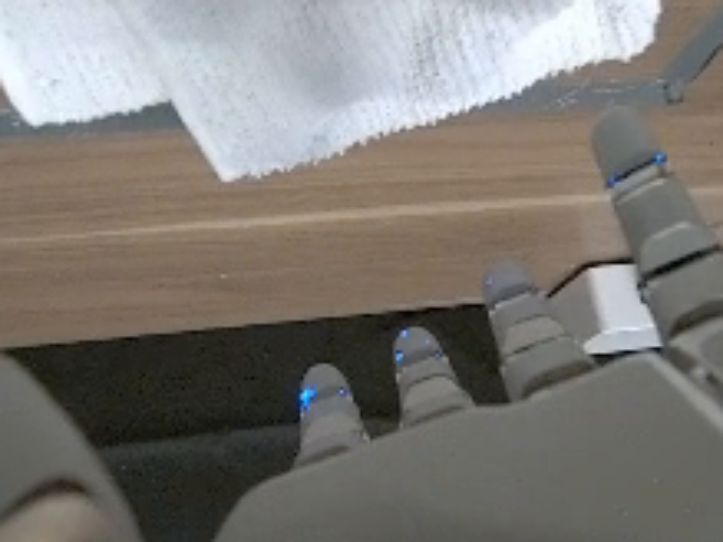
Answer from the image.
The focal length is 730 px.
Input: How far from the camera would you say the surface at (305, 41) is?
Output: 24.7cm.
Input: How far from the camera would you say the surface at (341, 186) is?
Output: 36.1cm.
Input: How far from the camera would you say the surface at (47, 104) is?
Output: 24.7cm.
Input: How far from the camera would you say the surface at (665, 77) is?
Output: 31.6cm.
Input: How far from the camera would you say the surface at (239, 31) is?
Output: 23.7cm.
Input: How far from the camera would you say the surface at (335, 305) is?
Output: 52.3cm.
